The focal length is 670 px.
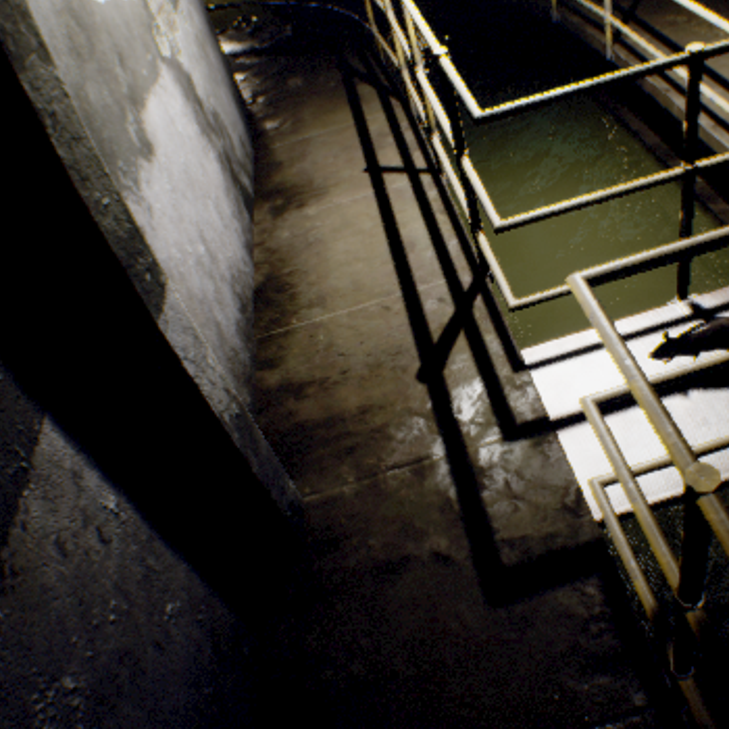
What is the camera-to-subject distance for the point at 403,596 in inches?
102

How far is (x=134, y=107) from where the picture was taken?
3.14 metres

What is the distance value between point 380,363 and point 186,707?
6.35 feet

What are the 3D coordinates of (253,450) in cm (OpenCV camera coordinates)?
(-40, 32, 258)

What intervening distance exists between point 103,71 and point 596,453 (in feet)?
8.38

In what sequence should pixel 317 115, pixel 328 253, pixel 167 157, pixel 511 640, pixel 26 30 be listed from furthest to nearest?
pixel 317 115
pixel 328 253
pixel 167 157
pixel 511 640
pixel 26 30

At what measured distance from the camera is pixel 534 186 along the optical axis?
615cm

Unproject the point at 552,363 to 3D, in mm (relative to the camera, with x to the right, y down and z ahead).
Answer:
(945, -4, 3211)

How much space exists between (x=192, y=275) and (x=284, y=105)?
3.78 m

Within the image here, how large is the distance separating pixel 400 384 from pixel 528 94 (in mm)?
5504

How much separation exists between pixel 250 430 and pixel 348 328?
4.40ft

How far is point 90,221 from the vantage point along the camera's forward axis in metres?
1.80

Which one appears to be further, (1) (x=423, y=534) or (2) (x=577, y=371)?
(2) (x=577, y=371)

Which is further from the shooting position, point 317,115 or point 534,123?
point 534,123

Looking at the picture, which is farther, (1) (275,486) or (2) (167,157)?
(2) (167,157)

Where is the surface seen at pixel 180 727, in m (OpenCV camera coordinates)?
(-0.49, 1.01, 1.94)

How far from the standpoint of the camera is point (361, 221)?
462cm

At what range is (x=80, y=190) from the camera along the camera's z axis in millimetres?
1770

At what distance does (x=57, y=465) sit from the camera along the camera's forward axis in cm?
176

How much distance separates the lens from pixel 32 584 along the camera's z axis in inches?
60.7

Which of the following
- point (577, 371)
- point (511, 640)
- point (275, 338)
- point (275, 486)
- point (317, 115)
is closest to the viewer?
point (511, 640)

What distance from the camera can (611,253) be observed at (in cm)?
516

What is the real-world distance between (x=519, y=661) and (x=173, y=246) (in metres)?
2.24
